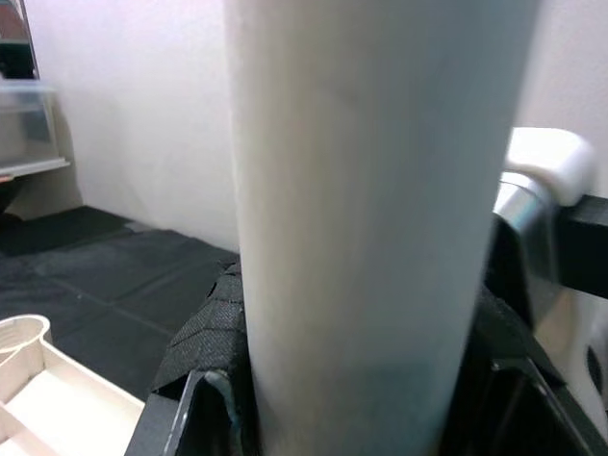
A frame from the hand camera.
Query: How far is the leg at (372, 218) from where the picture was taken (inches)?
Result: 2 inches.
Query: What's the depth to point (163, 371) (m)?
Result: 0.06 meters.
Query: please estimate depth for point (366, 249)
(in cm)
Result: 5 centimeters.
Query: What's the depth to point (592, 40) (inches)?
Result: 15 inches.
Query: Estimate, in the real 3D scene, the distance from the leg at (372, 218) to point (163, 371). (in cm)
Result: 4 centimeters.
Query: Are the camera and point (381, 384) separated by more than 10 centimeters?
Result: No.
